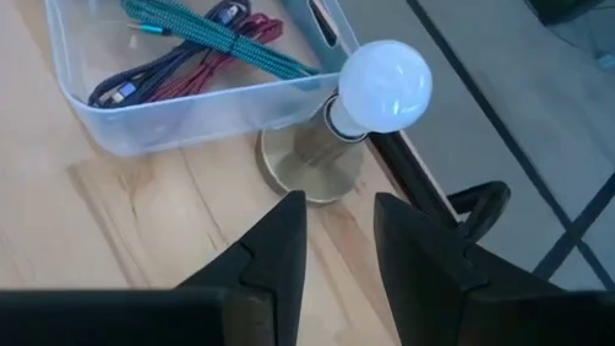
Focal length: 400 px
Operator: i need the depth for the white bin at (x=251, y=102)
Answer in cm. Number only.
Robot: 27.4
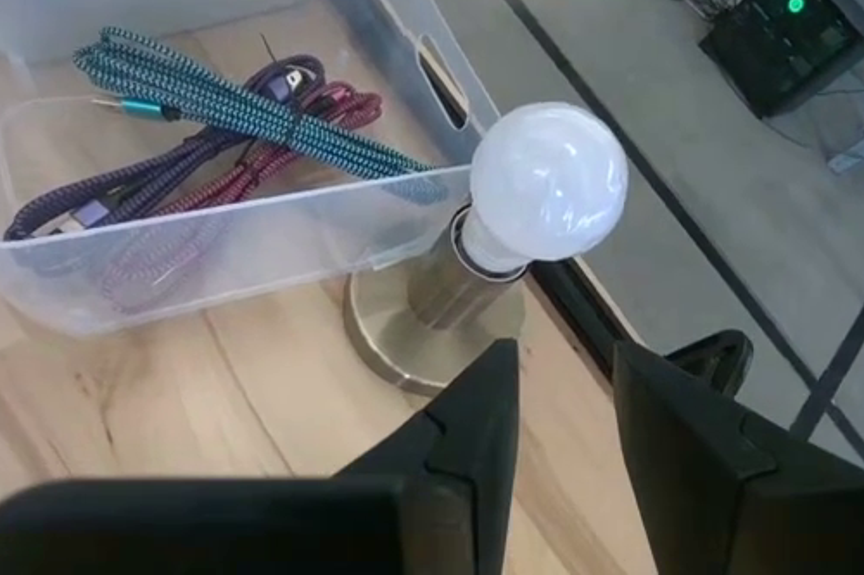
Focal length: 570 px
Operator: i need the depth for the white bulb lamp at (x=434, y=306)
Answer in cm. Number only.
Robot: 27.1
